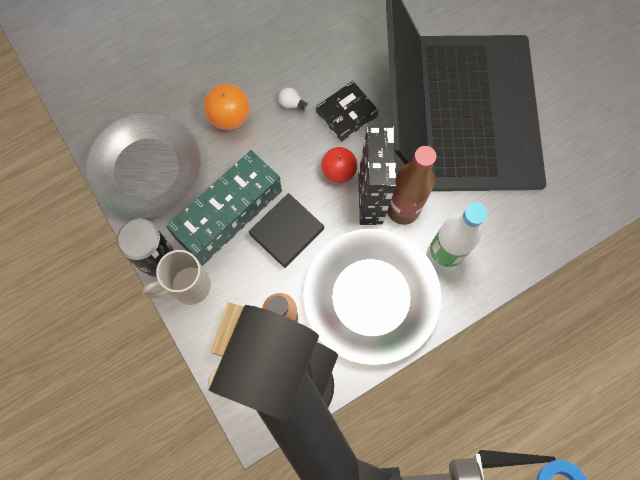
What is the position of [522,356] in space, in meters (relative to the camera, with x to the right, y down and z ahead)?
(0.547, 0.315, 1.730)

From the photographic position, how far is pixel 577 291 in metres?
1.780

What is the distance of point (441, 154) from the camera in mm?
1140

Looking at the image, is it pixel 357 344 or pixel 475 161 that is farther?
pixel 475 161

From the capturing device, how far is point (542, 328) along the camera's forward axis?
1751 mm

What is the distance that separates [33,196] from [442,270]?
129.1 cm

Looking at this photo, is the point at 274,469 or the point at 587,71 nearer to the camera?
the point at 587,71

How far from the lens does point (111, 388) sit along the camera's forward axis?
1.695 m

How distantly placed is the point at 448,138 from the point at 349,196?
0.208 meters

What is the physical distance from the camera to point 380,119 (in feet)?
3.846

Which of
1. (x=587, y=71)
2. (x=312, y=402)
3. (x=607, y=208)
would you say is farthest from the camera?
(x=587, y=71)

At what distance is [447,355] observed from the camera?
1.728 meters

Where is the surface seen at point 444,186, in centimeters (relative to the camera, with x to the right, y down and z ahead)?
(21.9, -9.4, 112.5)

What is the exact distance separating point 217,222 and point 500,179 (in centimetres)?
49.9

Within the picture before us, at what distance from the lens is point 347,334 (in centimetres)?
105.6

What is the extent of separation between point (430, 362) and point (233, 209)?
891mm

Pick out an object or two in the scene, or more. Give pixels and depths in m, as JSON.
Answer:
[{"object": "box", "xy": [376, 174], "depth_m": 0.936}]

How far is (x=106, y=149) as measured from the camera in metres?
1.136
